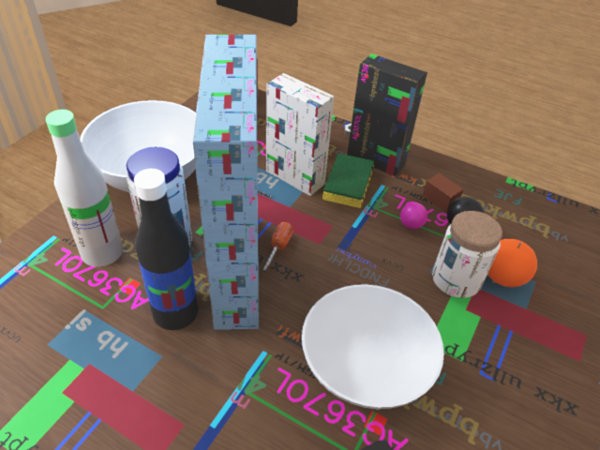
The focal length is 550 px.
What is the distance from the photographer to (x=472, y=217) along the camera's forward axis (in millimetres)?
709

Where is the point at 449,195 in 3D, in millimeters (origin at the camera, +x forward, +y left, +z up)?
(851, -228, 45)

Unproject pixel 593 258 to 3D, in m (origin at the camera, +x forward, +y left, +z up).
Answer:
(0.819, -0.427, -0.048)

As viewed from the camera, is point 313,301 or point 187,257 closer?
point 187,257

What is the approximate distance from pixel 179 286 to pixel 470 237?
1.174ft

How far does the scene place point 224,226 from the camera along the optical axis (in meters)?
0.56

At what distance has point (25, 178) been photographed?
220.0cm

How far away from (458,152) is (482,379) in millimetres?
1910

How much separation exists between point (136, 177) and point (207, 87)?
116 mm

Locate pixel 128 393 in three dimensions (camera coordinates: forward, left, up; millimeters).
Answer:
(633, 200, -197)

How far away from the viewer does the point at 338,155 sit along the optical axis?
3.020ft

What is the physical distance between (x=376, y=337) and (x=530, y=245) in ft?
0.98

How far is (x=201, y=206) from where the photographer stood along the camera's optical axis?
0.54 m

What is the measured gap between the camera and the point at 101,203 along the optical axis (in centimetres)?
69.4

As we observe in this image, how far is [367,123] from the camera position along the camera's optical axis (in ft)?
2.92

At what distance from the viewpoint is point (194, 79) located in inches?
109.24

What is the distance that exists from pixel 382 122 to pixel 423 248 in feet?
0.69

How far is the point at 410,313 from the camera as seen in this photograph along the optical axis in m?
0.70

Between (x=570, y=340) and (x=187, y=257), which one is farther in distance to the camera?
(x=570, y=340)

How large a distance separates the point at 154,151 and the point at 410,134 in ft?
1.35
